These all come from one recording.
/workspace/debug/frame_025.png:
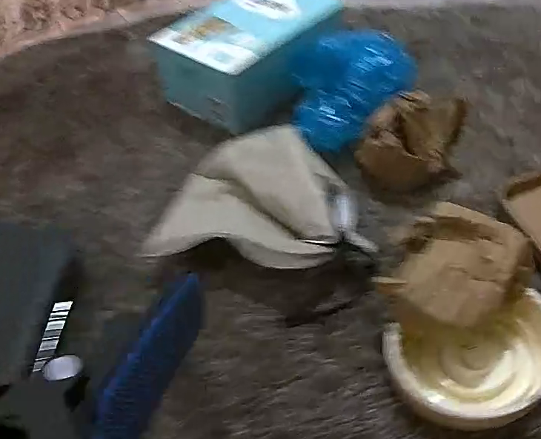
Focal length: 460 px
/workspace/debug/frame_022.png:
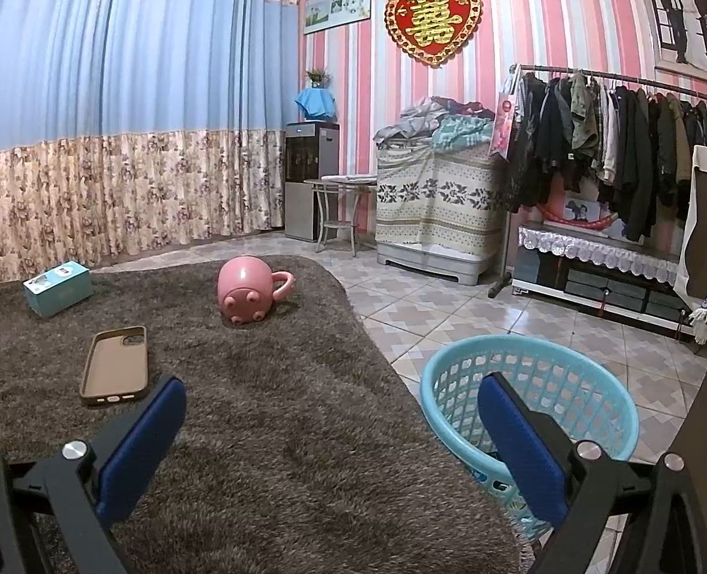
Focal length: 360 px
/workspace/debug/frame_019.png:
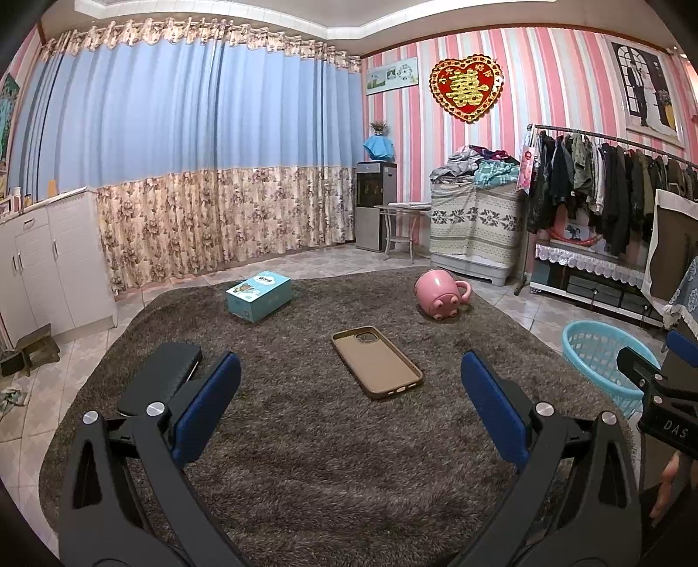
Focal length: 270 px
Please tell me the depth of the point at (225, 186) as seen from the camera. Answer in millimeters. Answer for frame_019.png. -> ~2238 millimetres.
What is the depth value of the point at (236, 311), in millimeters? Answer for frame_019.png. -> ~465 millimetres.
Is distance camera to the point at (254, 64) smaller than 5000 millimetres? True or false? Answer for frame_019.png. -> True.
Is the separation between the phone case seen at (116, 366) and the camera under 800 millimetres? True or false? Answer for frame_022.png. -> True.
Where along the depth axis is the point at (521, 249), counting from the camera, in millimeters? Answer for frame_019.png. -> ~2010 millimetres.
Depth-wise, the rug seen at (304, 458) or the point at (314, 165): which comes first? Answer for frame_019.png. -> The rug seen at (304, 458).
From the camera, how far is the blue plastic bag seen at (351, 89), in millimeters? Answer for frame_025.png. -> ~233 millimetres.
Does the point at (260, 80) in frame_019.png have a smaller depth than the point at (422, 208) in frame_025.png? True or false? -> False.
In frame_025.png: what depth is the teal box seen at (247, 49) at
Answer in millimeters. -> ~245 millimetres.
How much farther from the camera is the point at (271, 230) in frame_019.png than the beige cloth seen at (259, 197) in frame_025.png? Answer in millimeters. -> 2521 millimetres.
